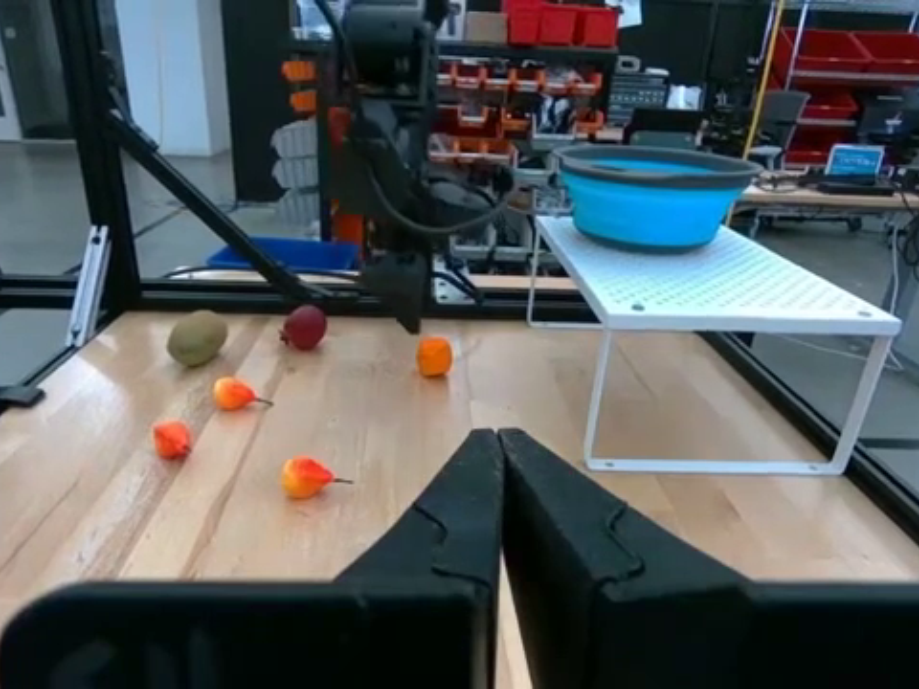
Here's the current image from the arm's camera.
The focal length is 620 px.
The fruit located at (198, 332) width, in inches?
2.0 in
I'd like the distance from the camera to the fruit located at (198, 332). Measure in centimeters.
63.5 cm
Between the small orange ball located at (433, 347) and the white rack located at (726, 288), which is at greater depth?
the small orange ball
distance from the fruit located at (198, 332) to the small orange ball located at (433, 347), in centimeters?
24.3 cm
